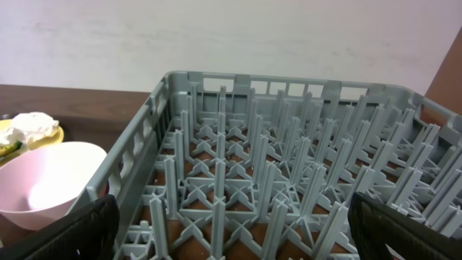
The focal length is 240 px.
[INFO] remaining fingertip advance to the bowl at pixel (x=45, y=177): 17.6 cm.
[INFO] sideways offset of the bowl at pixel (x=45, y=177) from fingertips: 24.0 cm left.
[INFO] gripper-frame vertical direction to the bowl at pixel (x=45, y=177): Down.
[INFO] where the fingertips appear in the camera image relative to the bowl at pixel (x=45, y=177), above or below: Below.
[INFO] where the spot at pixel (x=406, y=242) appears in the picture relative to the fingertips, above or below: Below.
